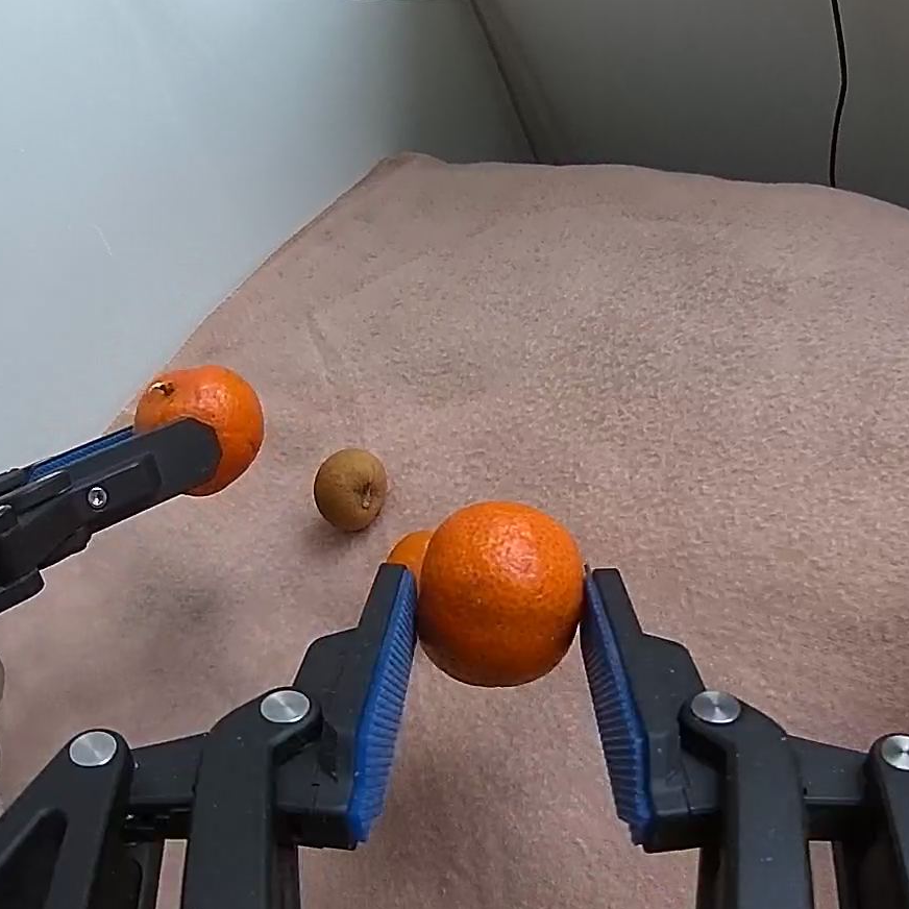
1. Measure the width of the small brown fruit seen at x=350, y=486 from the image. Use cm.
2.5 centimetres
